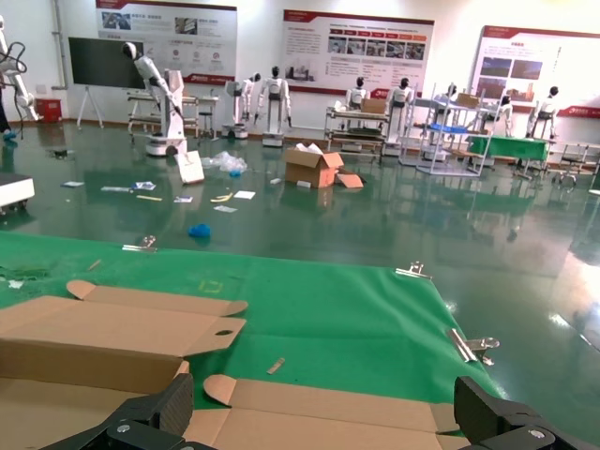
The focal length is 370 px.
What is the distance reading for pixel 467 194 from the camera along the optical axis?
468.9cm

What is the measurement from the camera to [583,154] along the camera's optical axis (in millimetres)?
5948

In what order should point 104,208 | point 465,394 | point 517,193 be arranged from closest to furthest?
point 465,394 < point 104,208 < point 517,193

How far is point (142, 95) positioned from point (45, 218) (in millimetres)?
4088

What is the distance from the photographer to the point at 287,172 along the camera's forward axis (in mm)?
4517

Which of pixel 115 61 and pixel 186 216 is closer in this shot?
pixel 186 216

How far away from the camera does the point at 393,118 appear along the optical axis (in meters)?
6.156

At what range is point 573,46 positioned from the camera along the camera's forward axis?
5636 millimetres

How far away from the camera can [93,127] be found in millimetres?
6632

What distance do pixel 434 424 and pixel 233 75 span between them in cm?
671.5

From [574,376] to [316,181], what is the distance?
10.336 feet

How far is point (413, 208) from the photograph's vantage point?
3985mm

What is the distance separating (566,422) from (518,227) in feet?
8.726

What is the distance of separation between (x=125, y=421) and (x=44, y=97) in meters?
7.838

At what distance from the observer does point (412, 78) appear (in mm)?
6137

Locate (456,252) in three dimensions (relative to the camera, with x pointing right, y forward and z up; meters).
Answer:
(1.231, 2.927, -0.201)

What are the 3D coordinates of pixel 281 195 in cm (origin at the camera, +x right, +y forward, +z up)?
(-22.2, 402.7, 35.0)

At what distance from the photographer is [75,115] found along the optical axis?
6.539m

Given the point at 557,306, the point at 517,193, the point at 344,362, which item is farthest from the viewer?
the point at 517,193

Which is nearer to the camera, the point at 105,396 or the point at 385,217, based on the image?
the point at 105,396

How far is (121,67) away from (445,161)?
223.29 inches

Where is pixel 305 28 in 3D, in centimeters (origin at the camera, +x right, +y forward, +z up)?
(5.2, 605.3, 329.9)

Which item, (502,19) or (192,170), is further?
(502,19)
